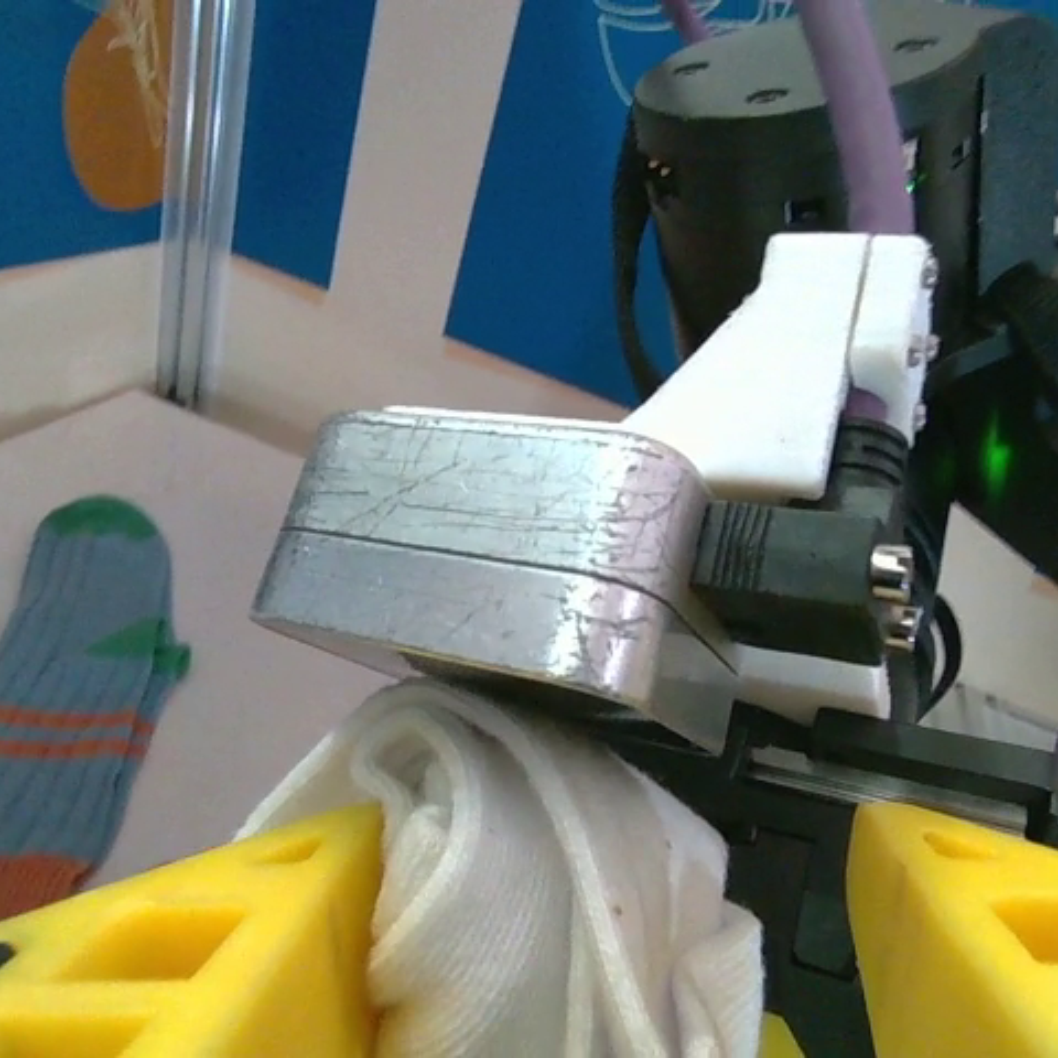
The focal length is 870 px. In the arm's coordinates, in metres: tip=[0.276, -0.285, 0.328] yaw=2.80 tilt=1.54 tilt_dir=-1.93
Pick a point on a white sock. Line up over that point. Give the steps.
White sock: at (532, 871)
Spot straight below the gripper: (623, 850)
Error right in the picture ≈ -0.011 m
Error up in the picture ≈ -0.012 m
Picture right, in the arm's axes = (cos(yaw), sin(yaw)) = (cos(2.80), sin(2.80)) = (-0.942, 0.335)
Picture up, in the arm's axes = (-sin(yaw), cos(yaw)) = (-0.335, -0.942)
Move = error right × picture right + error up × picture up = -0.011 × (-0.942, 0.335) + (-0.012) × (-0.335, -0.942) = (0.014, 0.008) m
Target = tip + move = (0.276, -0.285) + (0.014, 0.008) = (0.290, -0.277) m
Length of the move = √(0.014² + 0.008²) = 0.016 m
Lined up before the move (within 0.02 m)? 0.016 < 0.02, so yes
